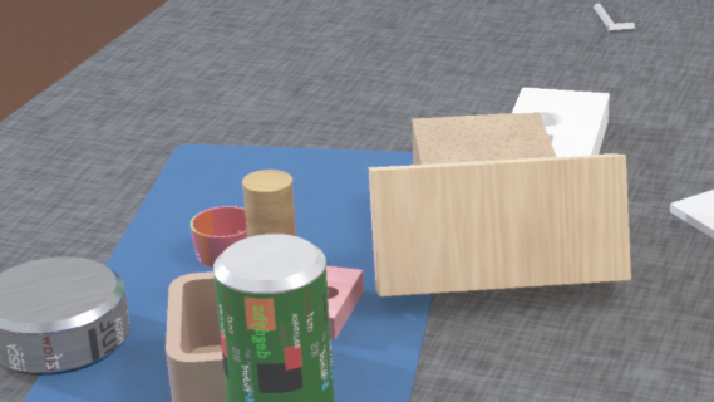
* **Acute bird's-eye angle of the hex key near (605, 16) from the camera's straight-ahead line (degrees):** 5 degrees
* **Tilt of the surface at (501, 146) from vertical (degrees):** 90 degrees
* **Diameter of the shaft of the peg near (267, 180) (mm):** 29 millimeters
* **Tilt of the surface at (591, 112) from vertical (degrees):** 90 degrees
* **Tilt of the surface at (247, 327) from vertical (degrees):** 0 degrees
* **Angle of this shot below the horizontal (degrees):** 27 degrees
